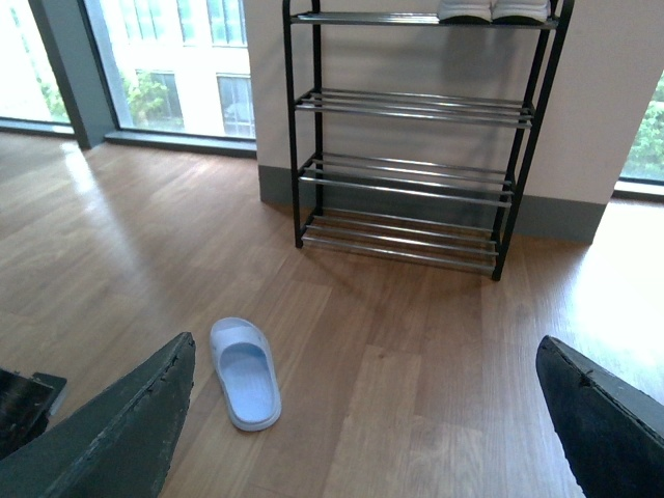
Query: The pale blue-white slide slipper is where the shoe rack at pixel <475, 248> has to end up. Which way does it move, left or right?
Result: left
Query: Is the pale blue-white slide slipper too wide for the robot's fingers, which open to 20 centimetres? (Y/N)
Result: N.
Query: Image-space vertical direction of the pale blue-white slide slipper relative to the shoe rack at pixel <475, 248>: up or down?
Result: down
